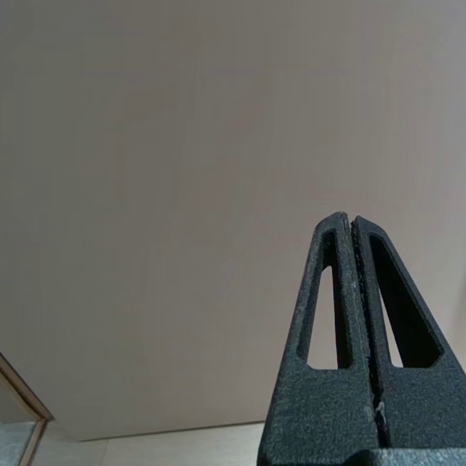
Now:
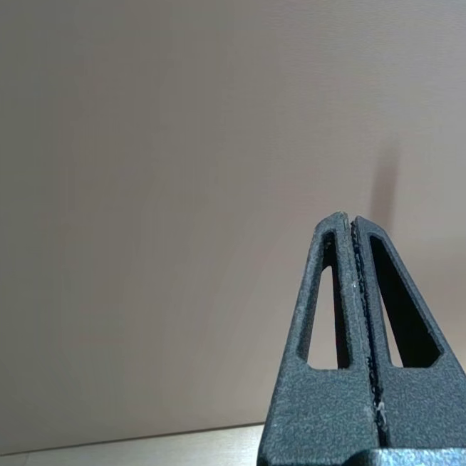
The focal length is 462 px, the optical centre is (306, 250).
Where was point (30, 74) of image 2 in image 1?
[184, 57]
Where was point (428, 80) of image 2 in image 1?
out of view
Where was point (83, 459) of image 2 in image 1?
[163, 447]
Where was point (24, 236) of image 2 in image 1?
[146, 221]
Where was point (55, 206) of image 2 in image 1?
[182, 191]
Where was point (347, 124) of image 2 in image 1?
out of view
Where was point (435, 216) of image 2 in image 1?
out of view
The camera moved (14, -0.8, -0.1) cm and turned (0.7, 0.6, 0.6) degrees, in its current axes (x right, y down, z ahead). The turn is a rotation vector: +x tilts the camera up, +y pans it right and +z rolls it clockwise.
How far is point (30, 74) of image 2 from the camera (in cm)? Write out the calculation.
Match in image 1: (184, 57)
Lens distortion: small
Without the rotation = (184, 57) rotated by (-0.7, -0.6, -0.6) degrees = (177, 64)
Shift in x = 177 - 30 = 147 px
Pixels from centre = 177 - 306 = -129 px
Depth = (focal length * move right - pixels from centre * move ahead) / shift = (462 * 14 - (-129) * (-0.1)) / 147 = (6468 - 12.9) / 147 = 6455.1 / 147 = 43.9 cm
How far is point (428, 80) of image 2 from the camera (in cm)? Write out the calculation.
Match in image 1: out of view, so can't triangulate
Depth ≈ 48.0 cm
